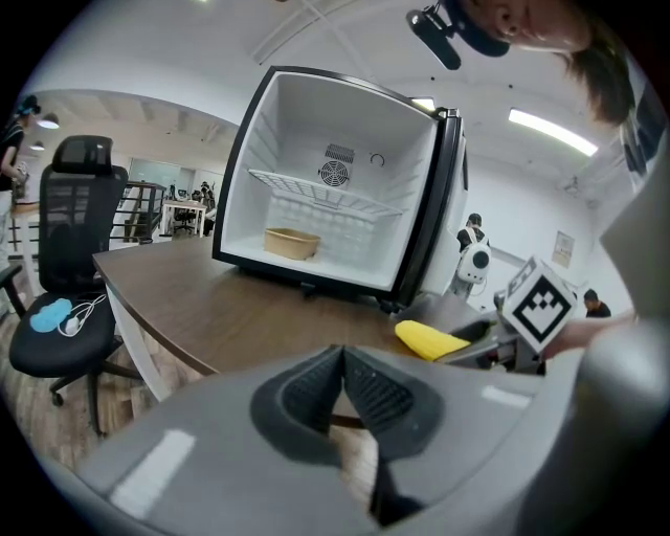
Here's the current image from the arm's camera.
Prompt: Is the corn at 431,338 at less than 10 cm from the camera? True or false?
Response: False.

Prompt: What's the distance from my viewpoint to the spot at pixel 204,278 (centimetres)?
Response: 25.9 cm.

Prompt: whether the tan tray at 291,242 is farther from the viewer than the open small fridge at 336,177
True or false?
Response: False.

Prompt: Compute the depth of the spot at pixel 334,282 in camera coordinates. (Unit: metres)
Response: 0.330 m.

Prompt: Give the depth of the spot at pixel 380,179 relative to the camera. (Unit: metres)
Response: 0.476 m.

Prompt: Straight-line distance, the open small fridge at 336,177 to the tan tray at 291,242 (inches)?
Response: 11.2 in.

